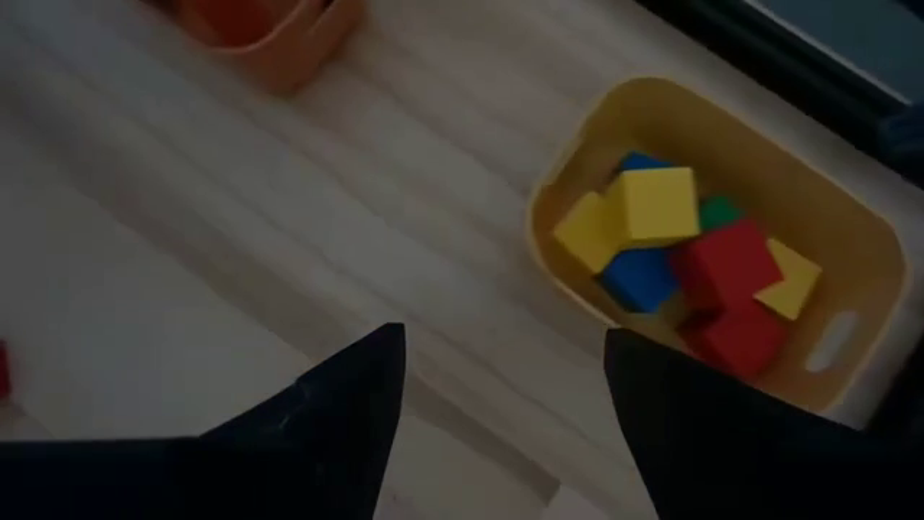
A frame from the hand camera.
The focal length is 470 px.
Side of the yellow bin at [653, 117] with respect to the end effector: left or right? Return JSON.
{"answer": "right"}
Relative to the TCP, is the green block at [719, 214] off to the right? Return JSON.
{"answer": true}
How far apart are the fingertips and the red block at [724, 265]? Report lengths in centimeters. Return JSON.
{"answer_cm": 14}
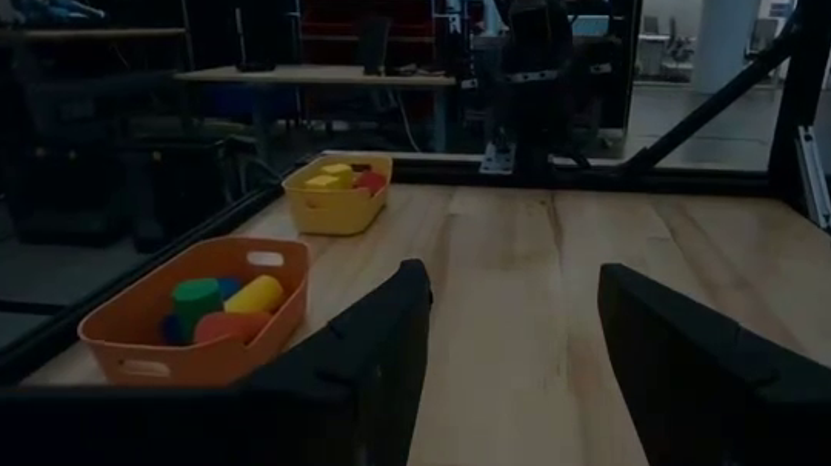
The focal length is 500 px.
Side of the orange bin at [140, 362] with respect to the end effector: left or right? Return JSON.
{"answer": "left"}
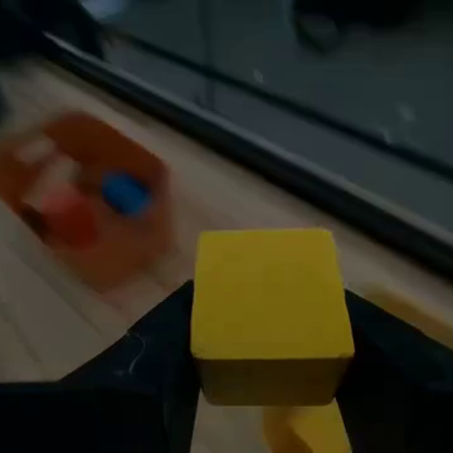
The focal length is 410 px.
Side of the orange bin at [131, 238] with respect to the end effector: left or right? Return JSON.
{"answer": "left"}
